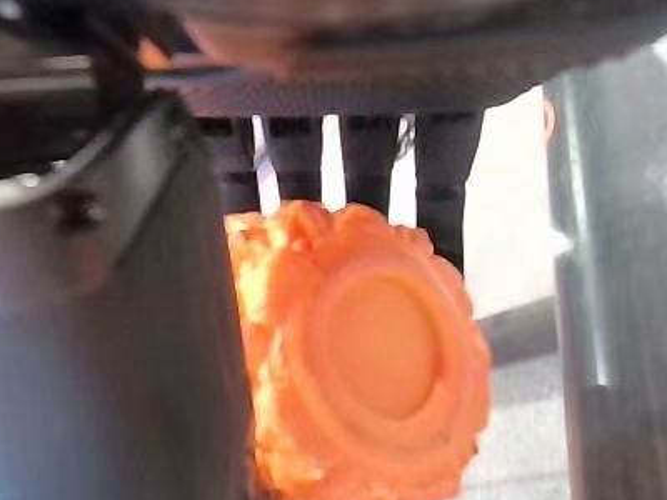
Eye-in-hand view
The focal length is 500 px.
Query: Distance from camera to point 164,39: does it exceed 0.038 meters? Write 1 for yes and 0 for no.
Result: 1
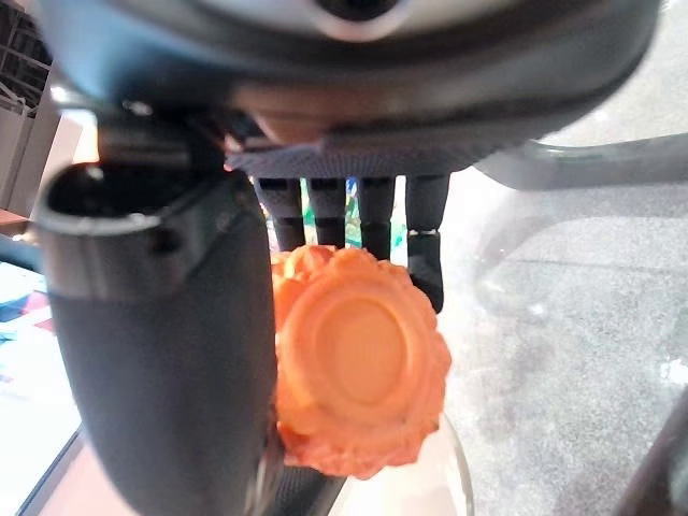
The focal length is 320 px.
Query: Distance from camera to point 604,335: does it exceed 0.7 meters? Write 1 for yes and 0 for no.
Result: 0
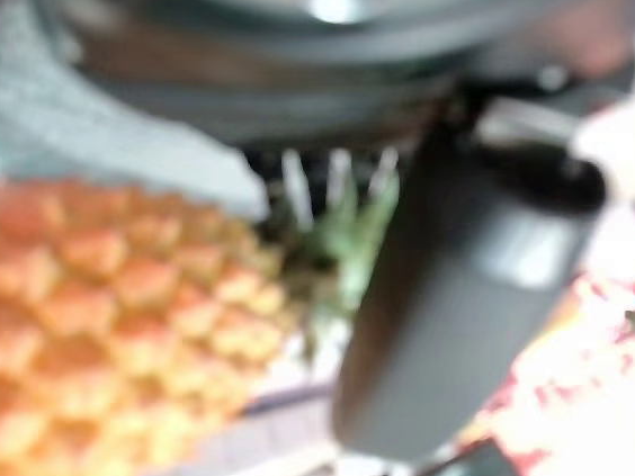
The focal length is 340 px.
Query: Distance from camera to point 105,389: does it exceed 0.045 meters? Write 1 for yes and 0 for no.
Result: 1
